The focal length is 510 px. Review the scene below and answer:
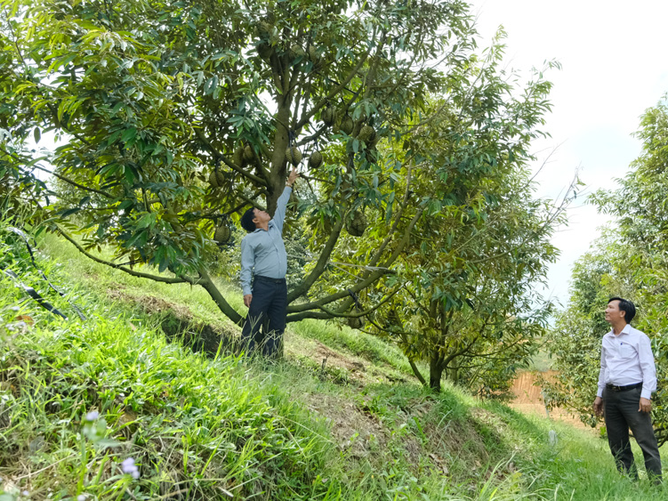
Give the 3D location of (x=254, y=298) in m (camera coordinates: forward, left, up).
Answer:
(4.66, 0.71, -0.43)

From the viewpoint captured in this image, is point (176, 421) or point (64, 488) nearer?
point (64, 488)

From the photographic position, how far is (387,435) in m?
3.76

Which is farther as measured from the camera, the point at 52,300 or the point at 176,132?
the point at 176,132

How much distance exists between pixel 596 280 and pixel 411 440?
44.8 ft

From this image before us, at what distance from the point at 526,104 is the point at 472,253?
167 cm

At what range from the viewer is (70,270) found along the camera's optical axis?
6.16 m

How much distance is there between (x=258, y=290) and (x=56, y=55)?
2326 mm

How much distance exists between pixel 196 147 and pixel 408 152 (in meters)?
2.24

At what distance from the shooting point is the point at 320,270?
5809 mm

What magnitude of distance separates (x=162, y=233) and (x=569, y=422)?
55.9 feet

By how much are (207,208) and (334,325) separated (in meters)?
6.79

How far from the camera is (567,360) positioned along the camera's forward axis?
1507cm

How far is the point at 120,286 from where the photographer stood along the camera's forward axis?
293 inches

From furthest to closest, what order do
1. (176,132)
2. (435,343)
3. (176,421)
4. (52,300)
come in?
(435,343) > (176,132) > (52,300) > (176,421)

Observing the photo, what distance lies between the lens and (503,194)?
6.38 meters

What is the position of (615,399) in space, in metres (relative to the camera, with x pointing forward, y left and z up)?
(4.50, -2.56, -1.36)

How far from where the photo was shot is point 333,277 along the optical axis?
720 cm

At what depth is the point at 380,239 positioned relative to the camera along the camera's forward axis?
6.29 meters

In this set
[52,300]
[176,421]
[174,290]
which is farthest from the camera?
[174,290]

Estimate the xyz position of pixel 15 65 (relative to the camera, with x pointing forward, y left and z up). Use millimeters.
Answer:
(4216, 2519, 1469)

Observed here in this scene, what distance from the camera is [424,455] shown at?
4.00 m

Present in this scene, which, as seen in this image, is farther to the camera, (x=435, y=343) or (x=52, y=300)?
(x=435, y=343)
